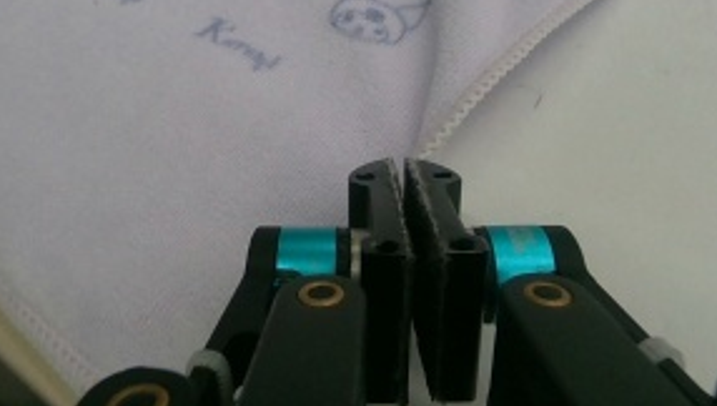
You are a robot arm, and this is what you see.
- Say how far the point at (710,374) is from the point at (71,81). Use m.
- 0.155 m.
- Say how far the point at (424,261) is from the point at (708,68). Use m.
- 0.098 m.
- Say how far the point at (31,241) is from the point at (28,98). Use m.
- 0.047 m.
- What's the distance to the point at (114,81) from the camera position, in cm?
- 13.5 cm.
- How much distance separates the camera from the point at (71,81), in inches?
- 5.4 in.
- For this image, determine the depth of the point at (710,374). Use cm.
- 9.8 cm.
